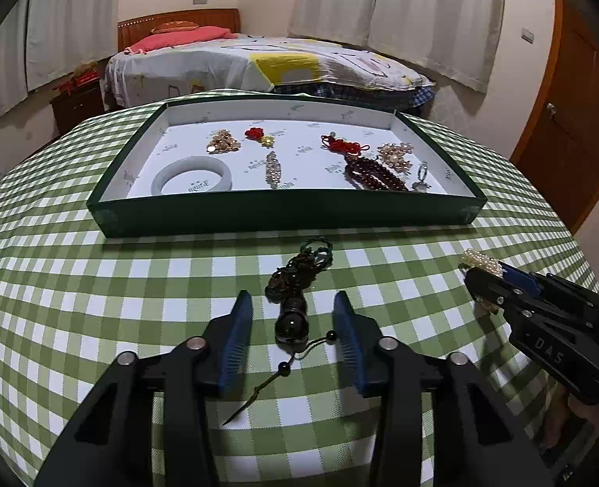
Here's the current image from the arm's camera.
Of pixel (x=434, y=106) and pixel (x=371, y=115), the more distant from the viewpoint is pixel (x=434, y=106).
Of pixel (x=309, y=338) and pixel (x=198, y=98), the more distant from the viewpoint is pixel (x=198, y=98).
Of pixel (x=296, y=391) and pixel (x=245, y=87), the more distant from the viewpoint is pixel (x=245, y=87).
